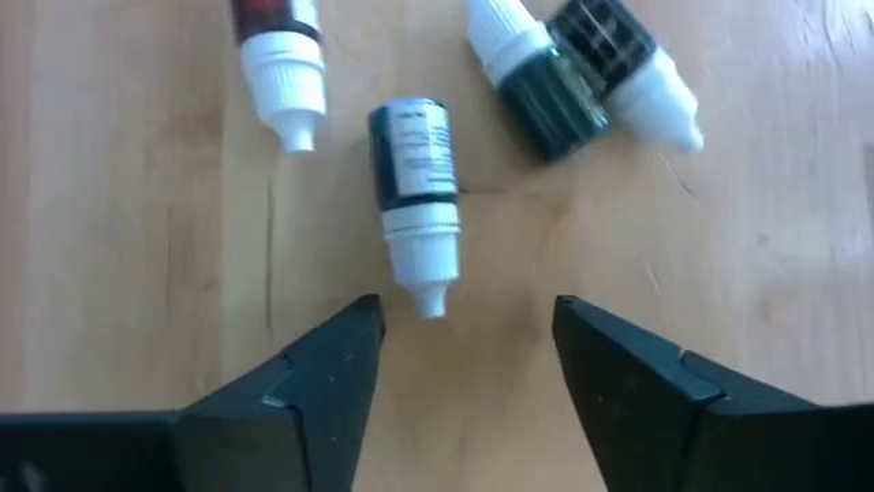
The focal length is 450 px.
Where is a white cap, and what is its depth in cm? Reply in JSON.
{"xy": [283, 63], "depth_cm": 9.1}
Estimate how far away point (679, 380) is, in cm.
6.5
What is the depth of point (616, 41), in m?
0.098
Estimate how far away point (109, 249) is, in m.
0.105
